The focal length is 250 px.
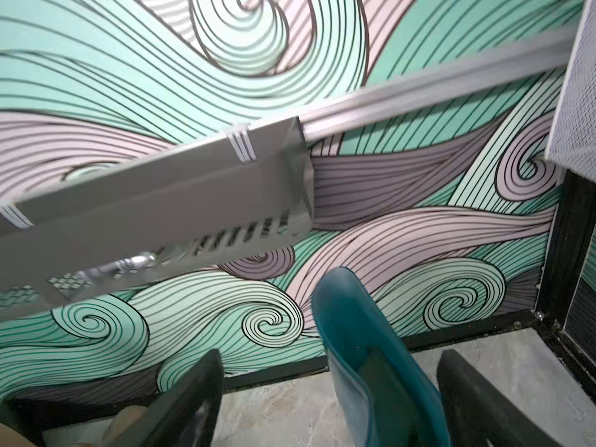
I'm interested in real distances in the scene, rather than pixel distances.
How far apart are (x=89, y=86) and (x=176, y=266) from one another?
218 mm

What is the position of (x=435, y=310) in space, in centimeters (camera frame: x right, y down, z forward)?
(24.7, 14.5, 42.3)

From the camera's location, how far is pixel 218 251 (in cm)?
20.2

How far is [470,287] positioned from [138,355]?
622 mm

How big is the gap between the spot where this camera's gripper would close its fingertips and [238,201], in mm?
111

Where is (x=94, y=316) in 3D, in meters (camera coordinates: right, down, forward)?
(-0.345, 0.149, 0.477)

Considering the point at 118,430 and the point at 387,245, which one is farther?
the point at 118,430

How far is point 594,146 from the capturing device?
0.621 feet

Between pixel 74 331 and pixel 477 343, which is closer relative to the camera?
pixel 477 343

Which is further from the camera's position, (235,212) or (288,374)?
(288,374)

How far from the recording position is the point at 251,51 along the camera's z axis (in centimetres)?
25.9

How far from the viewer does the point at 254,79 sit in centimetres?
27.1

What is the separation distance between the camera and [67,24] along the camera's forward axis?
0.263 m

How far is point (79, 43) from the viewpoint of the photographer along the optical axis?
0.269 meters

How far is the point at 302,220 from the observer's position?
0.191 metres

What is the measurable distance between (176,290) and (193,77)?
1.015 ft

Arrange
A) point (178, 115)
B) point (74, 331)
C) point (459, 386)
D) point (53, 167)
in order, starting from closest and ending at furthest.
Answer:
point (459, 386)
point (178, 115)
point (53, 167)
point (74, 331)

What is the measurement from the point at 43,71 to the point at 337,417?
1.758 ft

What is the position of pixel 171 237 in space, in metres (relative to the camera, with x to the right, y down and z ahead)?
(-0.086, 0.009, 0.186)

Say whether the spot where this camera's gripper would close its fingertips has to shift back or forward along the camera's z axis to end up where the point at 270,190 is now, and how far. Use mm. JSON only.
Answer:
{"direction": "forward", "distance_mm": 72}

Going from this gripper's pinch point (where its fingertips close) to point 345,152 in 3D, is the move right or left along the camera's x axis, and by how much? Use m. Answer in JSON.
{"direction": "right", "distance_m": 0.048}

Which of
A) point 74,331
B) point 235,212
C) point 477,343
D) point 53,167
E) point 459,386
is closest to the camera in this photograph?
point 459,386

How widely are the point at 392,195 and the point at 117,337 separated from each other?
539mm

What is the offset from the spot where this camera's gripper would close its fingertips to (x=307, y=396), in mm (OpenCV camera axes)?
(7, 221, 329)

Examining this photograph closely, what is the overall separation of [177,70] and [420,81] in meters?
0.251

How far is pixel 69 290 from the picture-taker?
21.5 cm

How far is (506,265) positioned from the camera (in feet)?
1.215
